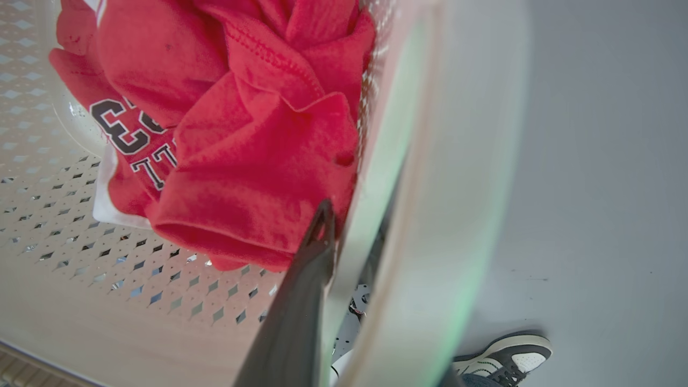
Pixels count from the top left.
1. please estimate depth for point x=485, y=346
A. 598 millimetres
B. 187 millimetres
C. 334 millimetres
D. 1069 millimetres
A. 598 millimetres
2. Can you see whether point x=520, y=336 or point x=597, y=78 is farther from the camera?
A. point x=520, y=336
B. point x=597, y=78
A. point x=520, y=336
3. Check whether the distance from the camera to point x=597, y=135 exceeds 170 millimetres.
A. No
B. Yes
B. Yes
